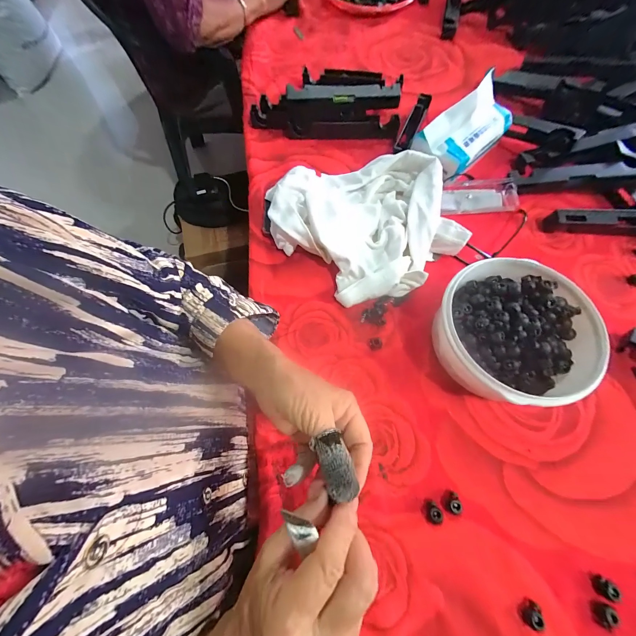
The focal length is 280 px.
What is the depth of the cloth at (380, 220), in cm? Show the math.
Endpoints: (269, 230), (442, 194)
Actual size ≈ 25.5 cm
Apparent size = √((442 − 269)² + (230 − 194)²) = 177 px
Distance from the camera = focal length × actual size / apparent size = 280 × 25.5 / 177 = 40.3 cm
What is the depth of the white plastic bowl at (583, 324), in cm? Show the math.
Endpoints: (431, 333), (608, 333)
Actual size ≈ 20.4 cm
Apparent size = 608 − 431 = 177 px
Distance from the camera = focal length × actual size / apparent size = 280 × 20.4 / 177 = 32.3 cm
